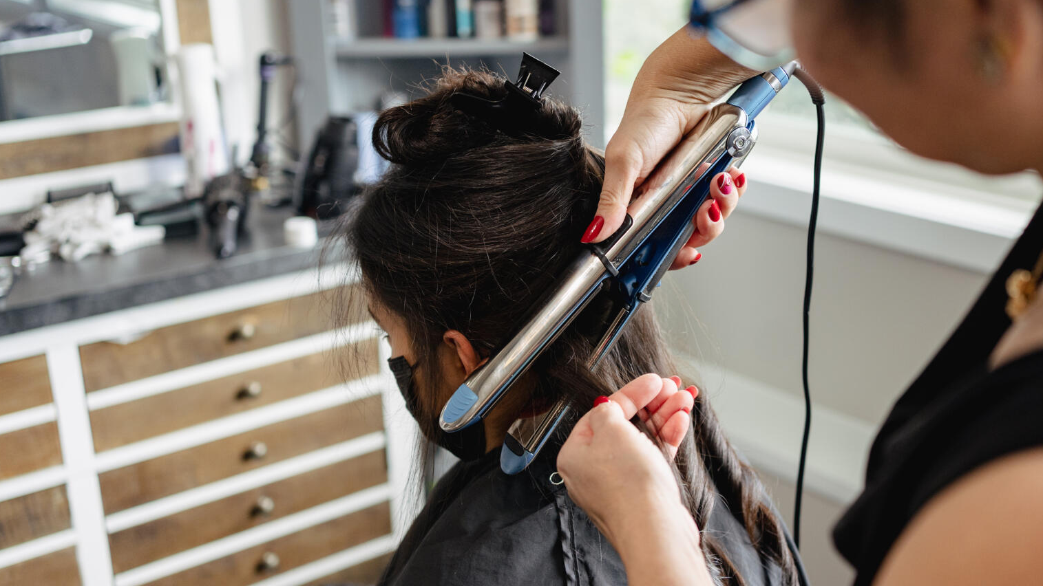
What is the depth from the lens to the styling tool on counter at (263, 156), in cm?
206.1
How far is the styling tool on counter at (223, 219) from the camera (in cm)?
186.6
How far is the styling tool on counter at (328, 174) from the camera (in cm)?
194.1
